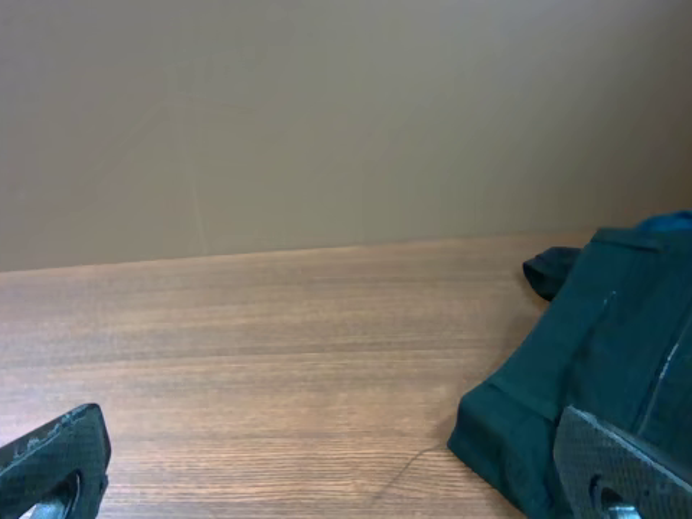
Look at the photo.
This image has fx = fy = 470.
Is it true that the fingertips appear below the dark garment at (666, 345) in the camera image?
Yes.

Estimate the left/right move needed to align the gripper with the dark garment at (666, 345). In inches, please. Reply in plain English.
Lining my fingers up with the dark garment at (666, 345) takes a sideways move of 7.6 inches to the right.

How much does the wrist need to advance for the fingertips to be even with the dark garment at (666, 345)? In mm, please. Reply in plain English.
The gripper's remaining advance to be level with the dark garment at (666, 345) is 162 millimeters.

